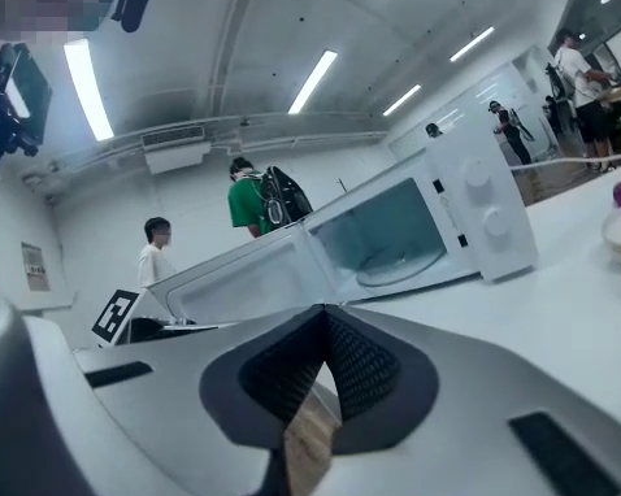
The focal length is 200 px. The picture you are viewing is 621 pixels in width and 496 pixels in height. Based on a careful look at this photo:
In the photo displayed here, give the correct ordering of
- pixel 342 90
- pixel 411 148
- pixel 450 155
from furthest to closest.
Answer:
pixel 411 148, pixel 342 90, pixel 450 155

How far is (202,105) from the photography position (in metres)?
2.28

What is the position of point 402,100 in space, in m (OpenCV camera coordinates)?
(2.555, -4.036, 4.106)

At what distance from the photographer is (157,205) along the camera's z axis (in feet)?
8.59

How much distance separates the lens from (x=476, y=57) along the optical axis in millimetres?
2340

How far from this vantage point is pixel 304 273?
18.19 inches

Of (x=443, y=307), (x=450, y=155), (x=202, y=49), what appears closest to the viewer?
(x=450, y=155)

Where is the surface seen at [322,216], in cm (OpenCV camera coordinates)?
(2.8, -7.1, 43.4)

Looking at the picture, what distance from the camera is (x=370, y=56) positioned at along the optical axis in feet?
8.69

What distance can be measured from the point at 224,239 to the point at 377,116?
18.169ft

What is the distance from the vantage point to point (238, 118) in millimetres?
2580

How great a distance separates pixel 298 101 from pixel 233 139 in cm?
127.1

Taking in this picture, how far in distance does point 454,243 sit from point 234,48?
298.9 centimetres

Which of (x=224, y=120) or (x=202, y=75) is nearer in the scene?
(x=202, y=75)

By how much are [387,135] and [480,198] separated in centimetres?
624.8

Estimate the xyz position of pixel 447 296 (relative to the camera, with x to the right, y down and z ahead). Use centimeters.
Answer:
(24.6, 9.8, 31.2)

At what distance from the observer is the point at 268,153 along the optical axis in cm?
360.1

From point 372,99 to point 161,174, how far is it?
538.3 centimetres

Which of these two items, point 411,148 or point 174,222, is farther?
point 411,148

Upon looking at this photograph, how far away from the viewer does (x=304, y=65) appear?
8.132ft

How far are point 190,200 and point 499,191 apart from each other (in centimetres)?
354.8

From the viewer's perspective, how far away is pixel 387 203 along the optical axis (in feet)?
1.89

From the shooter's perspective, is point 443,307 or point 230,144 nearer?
point 443,307
